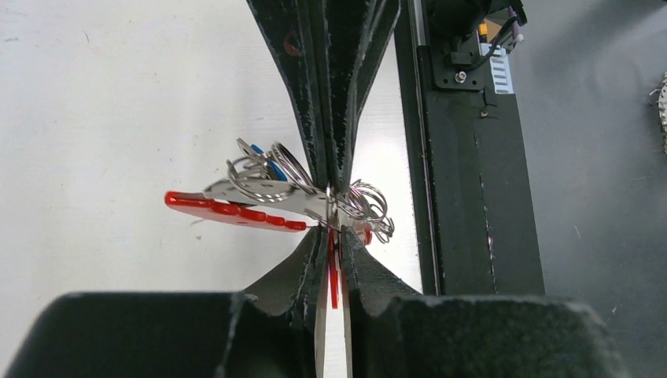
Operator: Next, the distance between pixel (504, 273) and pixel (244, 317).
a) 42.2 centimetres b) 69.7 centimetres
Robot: a
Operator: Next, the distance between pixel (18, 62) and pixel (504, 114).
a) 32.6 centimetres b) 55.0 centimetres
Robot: b
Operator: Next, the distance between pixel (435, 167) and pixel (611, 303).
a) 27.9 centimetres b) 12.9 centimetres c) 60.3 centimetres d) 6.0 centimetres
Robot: a
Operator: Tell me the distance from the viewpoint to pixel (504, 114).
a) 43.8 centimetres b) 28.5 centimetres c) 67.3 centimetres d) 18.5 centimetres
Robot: a
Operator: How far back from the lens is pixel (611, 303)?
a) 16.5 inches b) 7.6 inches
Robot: a
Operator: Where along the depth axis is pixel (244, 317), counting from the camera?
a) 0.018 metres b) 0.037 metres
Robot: b
